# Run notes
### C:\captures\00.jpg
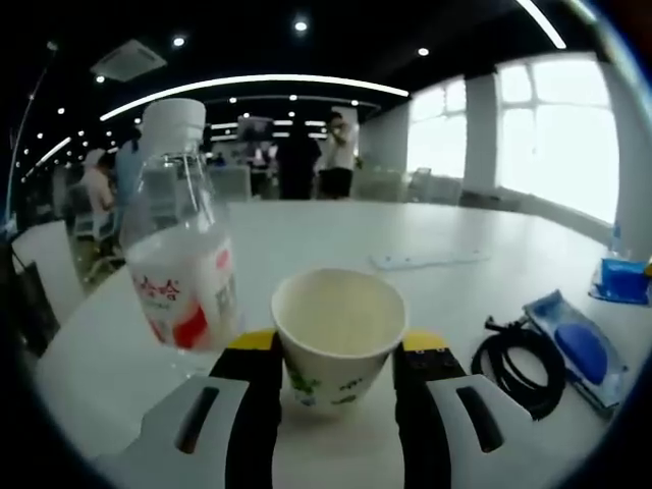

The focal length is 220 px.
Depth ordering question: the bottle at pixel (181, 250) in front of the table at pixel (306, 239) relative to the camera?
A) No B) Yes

B)

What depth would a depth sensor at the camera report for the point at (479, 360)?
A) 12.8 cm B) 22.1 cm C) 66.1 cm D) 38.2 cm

A)

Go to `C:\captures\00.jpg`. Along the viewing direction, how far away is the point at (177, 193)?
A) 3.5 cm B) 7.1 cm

B)

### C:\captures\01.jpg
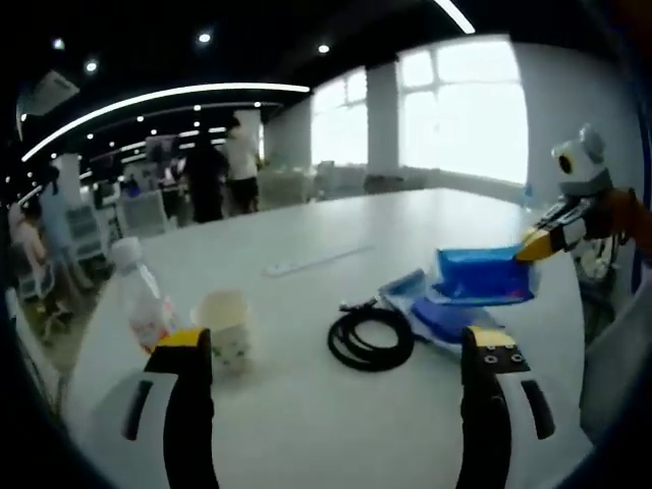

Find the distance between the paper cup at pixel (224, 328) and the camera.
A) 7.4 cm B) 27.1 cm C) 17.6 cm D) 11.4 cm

C)

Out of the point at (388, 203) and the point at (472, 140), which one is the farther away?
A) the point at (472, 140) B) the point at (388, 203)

A)

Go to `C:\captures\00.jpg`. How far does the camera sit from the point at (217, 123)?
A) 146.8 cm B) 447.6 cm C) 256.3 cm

B)

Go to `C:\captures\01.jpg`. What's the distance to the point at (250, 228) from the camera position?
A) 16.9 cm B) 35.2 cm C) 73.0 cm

C)

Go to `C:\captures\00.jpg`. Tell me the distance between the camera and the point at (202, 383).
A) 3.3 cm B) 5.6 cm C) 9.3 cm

B)

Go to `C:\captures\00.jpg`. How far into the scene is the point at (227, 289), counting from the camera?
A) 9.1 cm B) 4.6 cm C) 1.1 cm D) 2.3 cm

A)

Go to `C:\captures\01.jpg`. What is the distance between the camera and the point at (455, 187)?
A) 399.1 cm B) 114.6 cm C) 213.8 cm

C)

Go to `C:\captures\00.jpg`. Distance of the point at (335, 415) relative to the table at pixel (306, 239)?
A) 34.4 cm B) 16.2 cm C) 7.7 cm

A)

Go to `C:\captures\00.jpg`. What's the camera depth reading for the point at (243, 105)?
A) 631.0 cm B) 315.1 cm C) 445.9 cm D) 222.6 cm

C)

